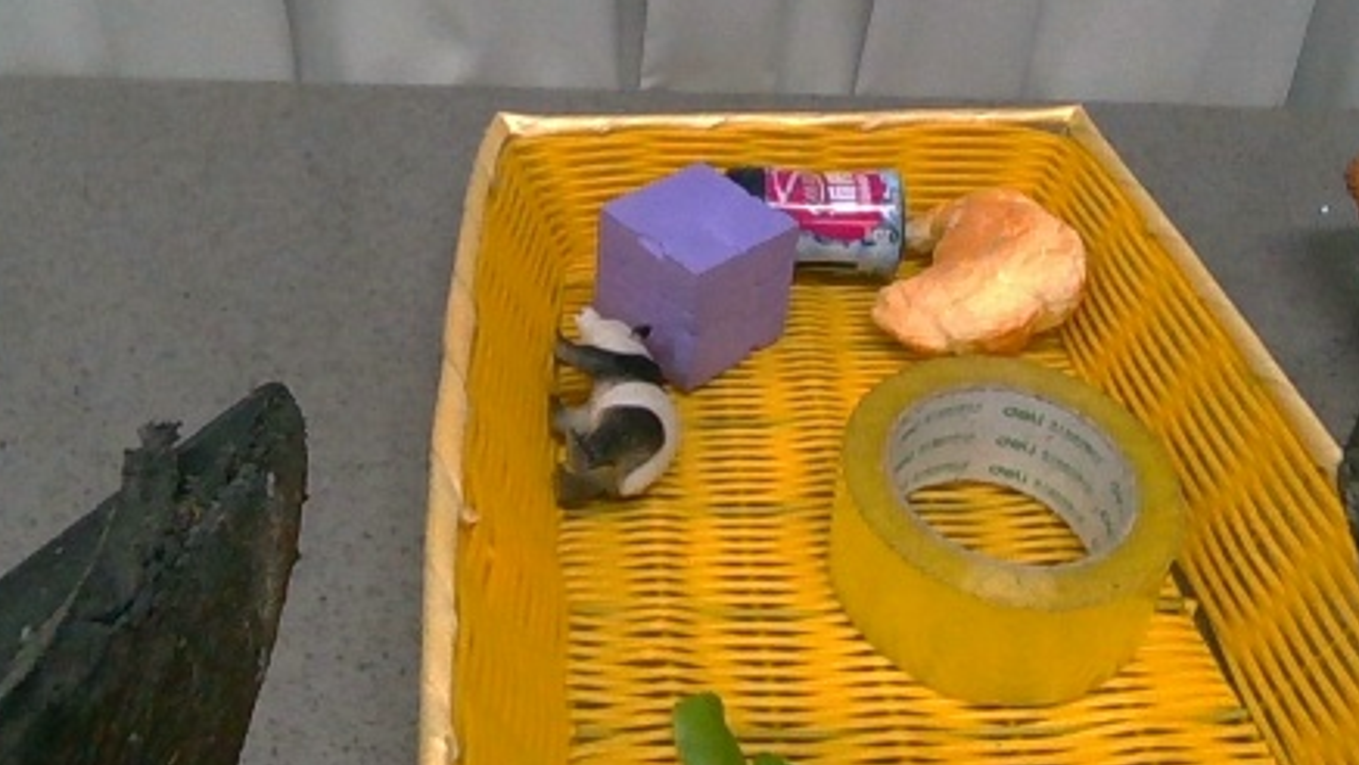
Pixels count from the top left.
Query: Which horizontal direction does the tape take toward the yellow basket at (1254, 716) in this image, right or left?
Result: right
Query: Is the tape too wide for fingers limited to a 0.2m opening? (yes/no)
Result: no
